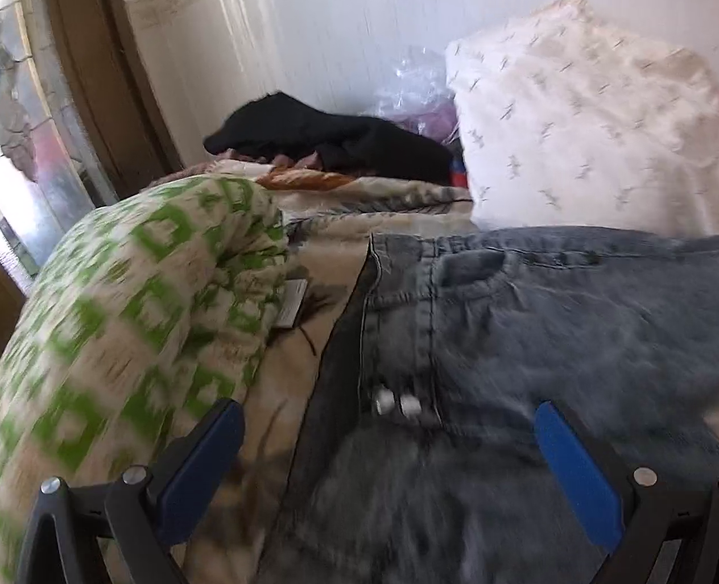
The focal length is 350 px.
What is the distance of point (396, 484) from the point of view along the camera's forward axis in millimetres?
214

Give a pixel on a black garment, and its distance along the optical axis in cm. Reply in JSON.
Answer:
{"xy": [331, 136], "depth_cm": 53.0}

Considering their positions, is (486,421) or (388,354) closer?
(486,421)

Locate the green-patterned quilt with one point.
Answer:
(127, 306)

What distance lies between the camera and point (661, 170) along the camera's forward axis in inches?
10.54

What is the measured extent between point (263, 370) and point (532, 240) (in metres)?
0.318

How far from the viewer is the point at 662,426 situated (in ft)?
0.592

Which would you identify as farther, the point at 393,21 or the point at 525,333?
the point at 393,21

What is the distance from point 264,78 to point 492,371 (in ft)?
3.151

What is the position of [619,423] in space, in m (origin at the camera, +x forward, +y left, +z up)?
(0.196, -0.195, -0.101)

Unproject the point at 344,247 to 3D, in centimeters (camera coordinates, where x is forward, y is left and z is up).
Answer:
(45.6, 1.9, 5.8)

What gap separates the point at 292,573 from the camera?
7.24 inches

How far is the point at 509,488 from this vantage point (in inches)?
7.55

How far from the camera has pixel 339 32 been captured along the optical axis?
2.170ft

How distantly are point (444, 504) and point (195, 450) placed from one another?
0.183 m

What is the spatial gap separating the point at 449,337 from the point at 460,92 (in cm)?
36.1

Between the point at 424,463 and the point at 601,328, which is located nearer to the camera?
the point at 424,463

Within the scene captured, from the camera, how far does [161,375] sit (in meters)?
0.203

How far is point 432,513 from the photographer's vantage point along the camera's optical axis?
195 millimetres

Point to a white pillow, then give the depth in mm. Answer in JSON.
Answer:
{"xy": [587, 124], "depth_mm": 310}
